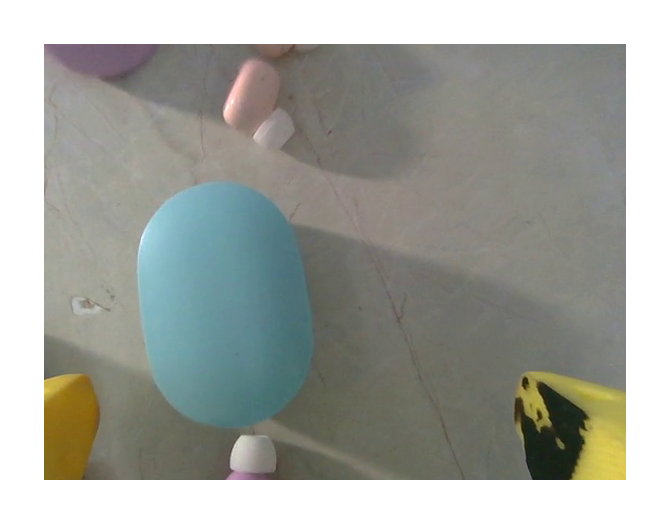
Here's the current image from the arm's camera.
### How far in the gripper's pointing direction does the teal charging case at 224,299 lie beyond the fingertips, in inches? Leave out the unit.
0.4

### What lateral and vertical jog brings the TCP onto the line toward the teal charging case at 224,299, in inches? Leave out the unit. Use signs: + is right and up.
-0.7, 0.7

